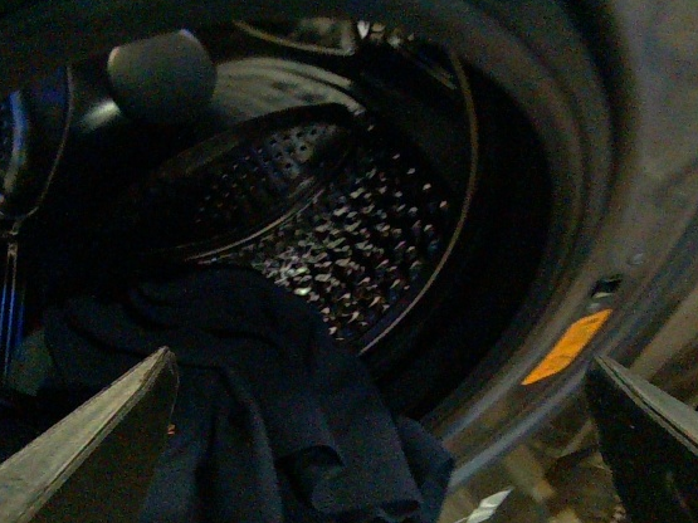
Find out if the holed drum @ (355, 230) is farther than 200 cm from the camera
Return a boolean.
False
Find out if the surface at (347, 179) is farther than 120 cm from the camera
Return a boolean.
False
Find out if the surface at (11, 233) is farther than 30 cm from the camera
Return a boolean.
True
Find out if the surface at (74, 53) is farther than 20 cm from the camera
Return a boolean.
False
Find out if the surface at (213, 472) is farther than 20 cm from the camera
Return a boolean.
True
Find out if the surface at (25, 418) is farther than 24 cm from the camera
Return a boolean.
True
